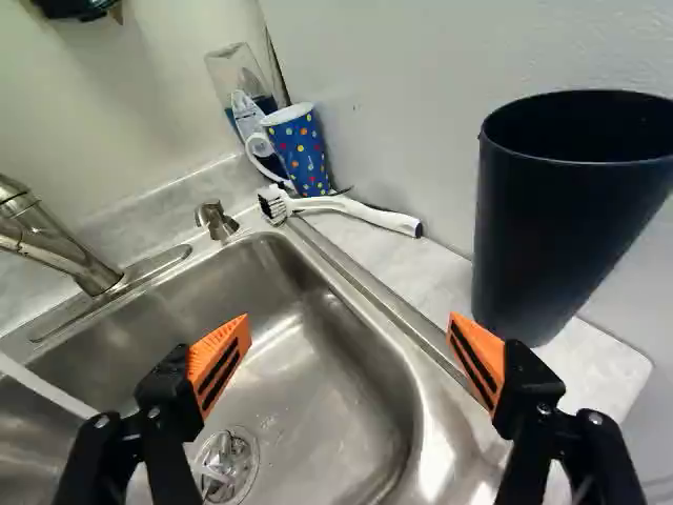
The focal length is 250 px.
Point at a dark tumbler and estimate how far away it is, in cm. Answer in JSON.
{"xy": [575, 163], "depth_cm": 9.6}
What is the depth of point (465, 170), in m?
0.237
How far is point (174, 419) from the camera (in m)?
0.103
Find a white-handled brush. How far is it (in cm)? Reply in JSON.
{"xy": [277, 204], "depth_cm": 41.0}
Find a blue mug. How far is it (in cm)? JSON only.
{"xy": [292, 134], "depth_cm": 37.6}
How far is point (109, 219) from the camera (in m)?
0.425
